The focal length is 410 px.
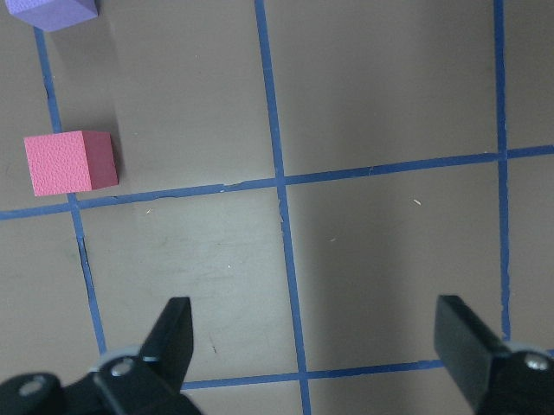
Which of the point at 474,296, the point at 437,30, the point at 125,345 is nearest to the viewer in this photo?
the point at 437,30

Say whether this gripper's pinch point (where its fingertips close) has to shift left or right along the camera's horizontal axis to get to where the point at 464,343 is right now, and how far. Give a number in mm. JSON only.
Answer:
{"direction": "right", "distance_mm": 42}

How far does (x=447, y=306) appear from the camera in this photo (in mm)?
134

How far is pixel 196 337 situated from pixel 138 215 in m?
0.16

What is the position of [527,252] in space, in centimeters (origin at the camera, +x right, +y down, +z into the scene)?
(27.1, 5.2, 44.9)

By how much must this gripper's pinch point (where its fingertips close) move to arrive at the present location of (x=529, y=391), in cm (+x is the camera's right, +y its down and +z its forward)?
(4.2, 0.2, -7.1)

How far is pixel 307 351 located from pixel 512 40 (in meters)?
0.41

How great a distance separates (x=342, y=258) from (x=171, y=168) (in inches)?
8.51

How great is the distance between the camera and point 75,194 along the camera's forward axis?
18.12 inches

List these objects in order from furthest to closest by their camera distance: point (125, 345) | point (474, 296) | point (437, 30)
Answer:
point (125, 345) > point (474, 296) > point (437, 30)

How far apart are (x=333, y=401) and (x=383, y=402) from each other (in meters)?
0.06

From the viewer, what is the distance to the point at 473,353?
0.376 ft

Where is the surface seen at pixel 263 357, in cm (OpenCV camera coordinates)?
(-2.5, 18.1, 48.5)

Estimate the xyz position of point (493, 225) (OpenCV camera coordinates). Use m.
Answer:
(0.231, 0.021, 0.445)

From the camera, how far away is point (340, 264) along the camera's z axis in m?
0.46

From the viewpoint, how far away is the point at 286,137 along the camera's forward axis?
0.44 m

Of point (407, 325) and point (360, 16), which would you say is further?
point (407, 325)

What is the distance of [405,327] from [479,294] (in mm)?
92

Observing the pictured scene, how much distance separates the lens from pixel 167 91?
1.431 feet

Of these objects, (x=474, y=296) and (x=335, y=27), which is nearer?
(x=335, y=27)

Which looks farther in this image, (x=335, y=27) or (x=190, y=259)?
(x=190, y=259)

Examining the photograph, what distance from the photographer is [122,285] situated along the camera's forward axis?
1.564 ft

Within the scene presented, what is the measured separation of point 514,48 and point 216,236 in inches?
14.68

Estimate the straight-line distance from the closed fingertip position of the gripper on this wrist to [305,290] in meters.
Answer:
0.32

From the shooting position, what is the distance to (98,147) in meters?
0.42

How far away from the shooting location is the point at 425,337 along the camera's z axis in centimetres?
47.1

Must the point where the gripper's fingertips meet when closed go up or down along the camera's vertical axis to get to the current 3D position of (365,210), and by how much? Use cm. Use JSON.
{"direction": "up", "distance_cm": 3.4}
